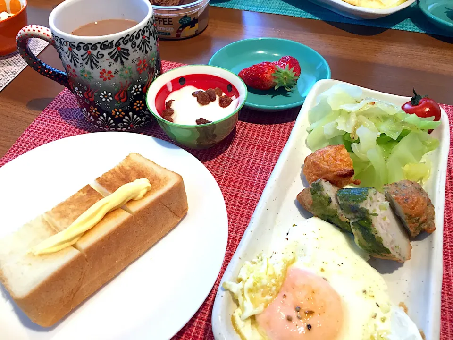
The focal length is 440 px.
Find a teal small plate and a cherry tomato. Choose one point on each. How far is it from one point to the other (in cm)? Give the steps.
Teal small plate: pixel (273, 54), depth ≈ 46.1 cm
Cherry tomato: pixel (422, 107), depth ≈ 35.4 cm
Offset in the image plane ≈ 12.9 cm
Depth offset = 46.1 - 35.4 = 10.7 cm
Total distance = √(offset in the image plane² + depth offset²) = √(12.9² + 10.7²) = 16.8 cm
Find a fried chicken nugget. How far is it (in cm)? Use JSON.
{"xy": [330, 166], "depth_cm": 32.8}
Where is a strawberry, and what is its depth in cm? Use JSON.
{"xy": [272, 74], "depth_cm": 40.3}
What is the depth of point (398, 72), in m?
0.461
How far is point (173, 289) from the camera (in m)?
0.276
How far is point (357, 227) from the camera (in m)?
0.290
